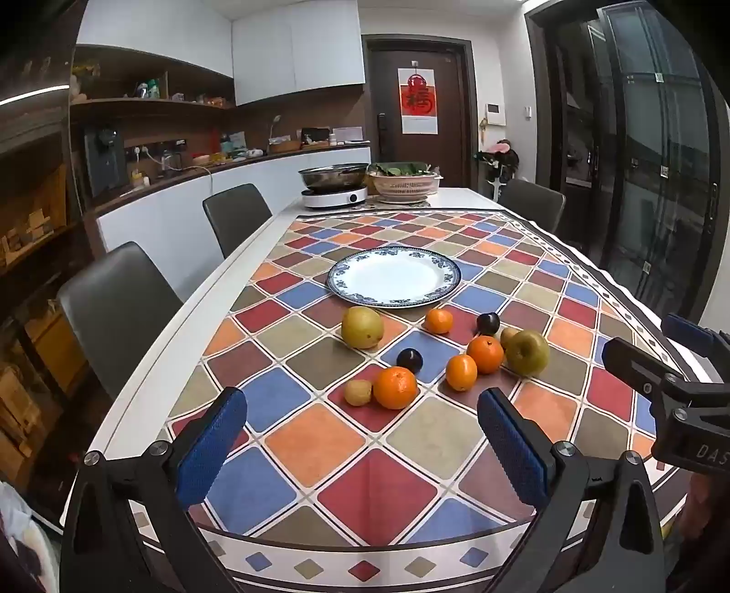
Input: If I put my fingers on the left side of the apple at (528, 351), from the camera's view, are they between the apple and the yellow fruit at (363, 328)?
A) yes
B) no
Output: A) yes
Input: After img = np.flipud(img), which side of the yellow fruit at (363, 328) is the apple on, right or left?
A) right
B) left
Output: A) right
